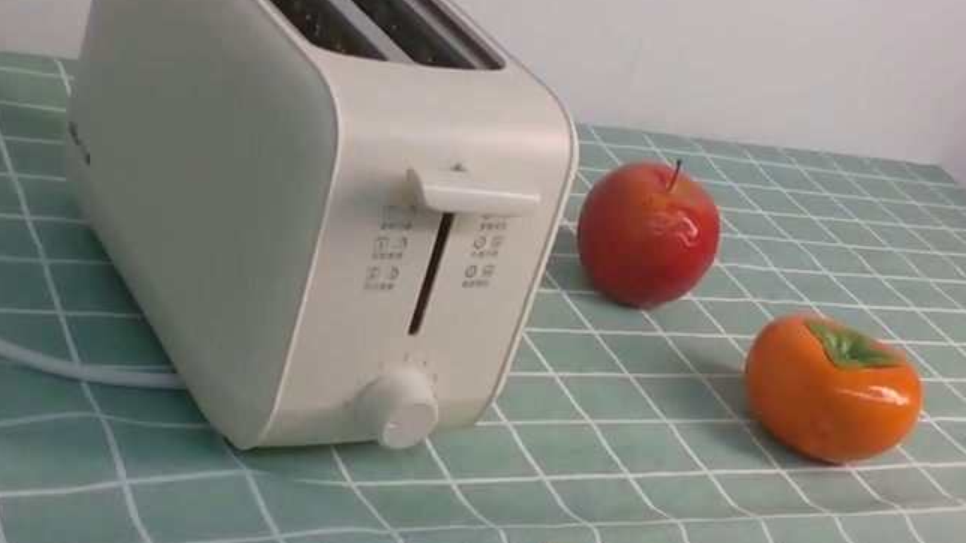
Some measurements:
> Someone mistakenly called the smaller of these two the bigger one. Which did they call bigger, the bread machine located at 323,149 or the persimmon?
the persimmon
> Rotate the picture 90 degrees clockwise: which edge, top or bottom, is the bread machine located at 323,149 now closer to?
top
> Would placing the bread machine located at 323,149 require more free space than placing the persimmon?
yes
